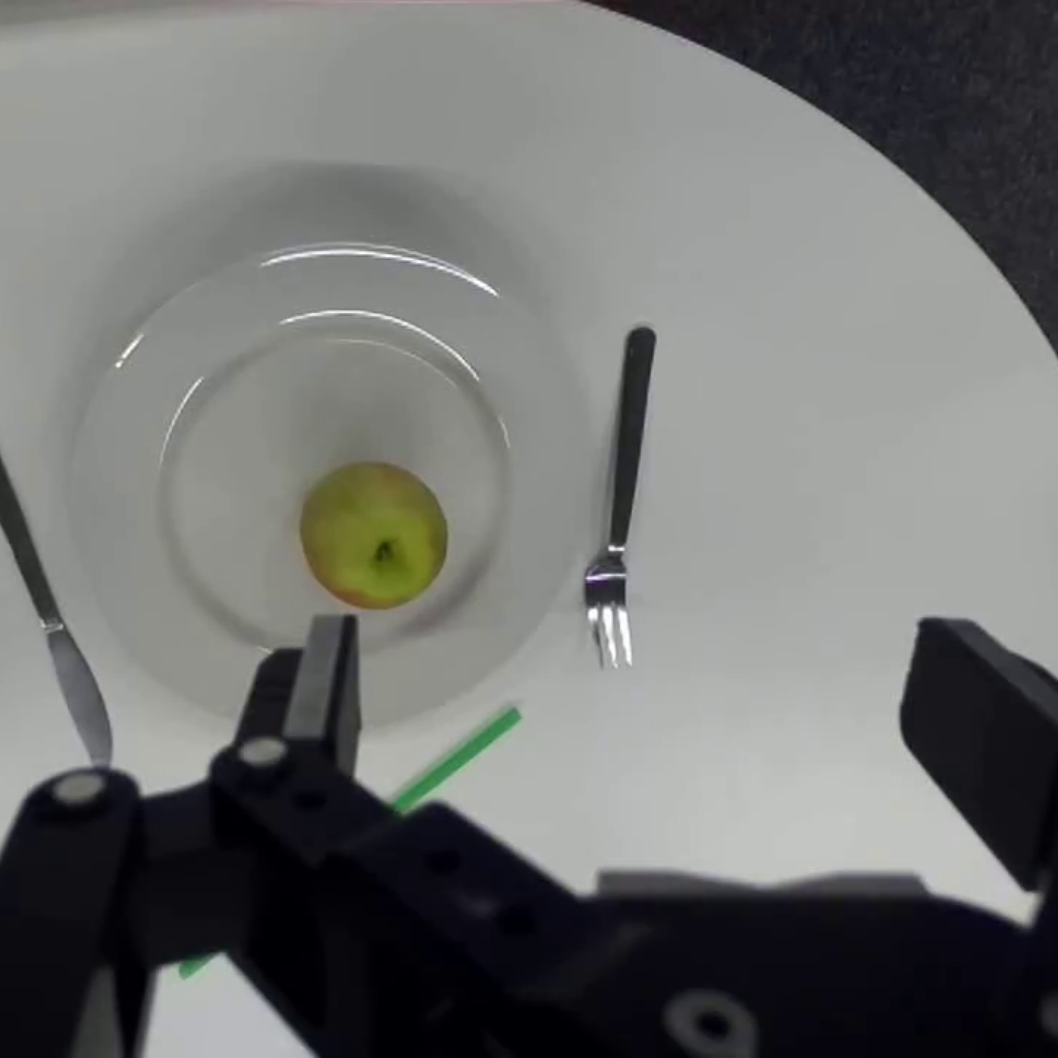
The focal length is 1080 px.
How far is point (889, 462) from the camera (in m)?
0.599
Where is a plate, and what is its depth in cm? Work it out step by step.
Pixel: (343, 354)
Opposite edges: (74, 459), (589, 508)
Span in the image = √((589 - 74)² + (508 - 459)²) = 517 px
True span ≈ 24.9 cm
Depth = focal length × true span / span in the image = 1080 × 24.9 / 517 = 52.0 cm
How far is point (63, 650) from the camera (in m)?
0.517
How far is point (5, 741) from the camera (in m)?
0.526
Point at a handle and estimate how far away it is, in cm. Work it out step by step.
Pixel: (637, 372)
Opposite edges: (613, 550), (642, 327)
Span in the image = √((642 - 613)² + (550 - 327)²) = 225 px
True span ≈ 11.7 cm
Depth = focal length × true span / span in the image = 1080 × 11.7 / 225 = 56.2 cm
